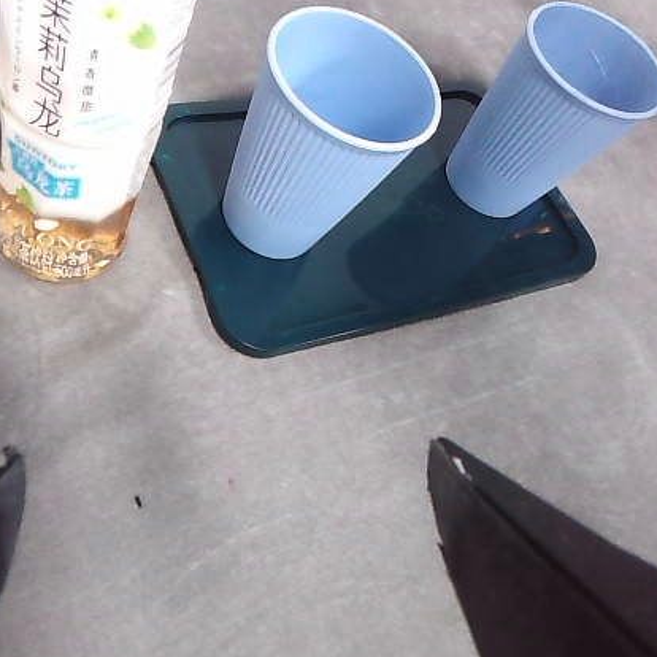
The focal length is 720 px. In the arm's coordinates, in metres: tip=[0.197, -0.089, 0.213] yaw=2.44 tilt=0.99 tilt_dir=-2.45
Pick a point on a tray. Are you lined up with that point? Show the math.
Tray: at (391, 275)
Going straight down, the gripper lands at: (105, 652)
Gap right in the picture ~ 0.140 m
Gap up in the picture ~ 0.193 m
Picture right, in the arm's axes = (cos(yaw), sin(yaw)) = (cos(2.44), sin(2.44)) = (-0.764, 0.645)
Picture up, in the arm's axes = (-sin(yaw), cos(yaw)) = (-0.645, -0.764)
Move = gap right * picture right + gap up * picture up = 0.140 * (-0.764, 0.645) + 0.193 * (-0.645, -0.764) = (-0.231, -0.057) m
New position = tip + move = (0.197, -0.089) + (-0.231, -0.057) = (-0.034, -0.146) m
Distance to move = sqrt((-0.231)**2 + (-0.057)**2) = 0.238 m
Lined up (within 0.02 m)? 0.238 >= 0.02, so no
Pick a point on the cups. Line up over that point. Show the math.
Cups: at (327, 130)
Going straight down, the gripper lands at: (105, 652)
Gap right in the picture ~ 0.061 m
Gap up in the picture ~ 0.176 m
Picture right, in the arm's axes = (cos(yaw), sin(yaw)) = (cos(2.44), sin(2.44)) = (-0.764, 0.645)
Picture up, in the arm's axes = (-sin(yaw), cos(yaw)) = (-0.645, -0.764)
Move = gap right * picture right + gap up * picture up = 0.061 * (-0.764, 0.645) + 0.176 * (-0.645, -0.764) = (-0.160, -0.095) m
New position = tip + move = (0.197, -0.089) + (-0.160, -0.095) = (0.037, -0.184) m
Distance to move = sqrt((-0.160)**2 + (-0.095)**2) = 0.186 m
Lined up before moving (within 0.02 m)? 0.186 >= 0.02, so no
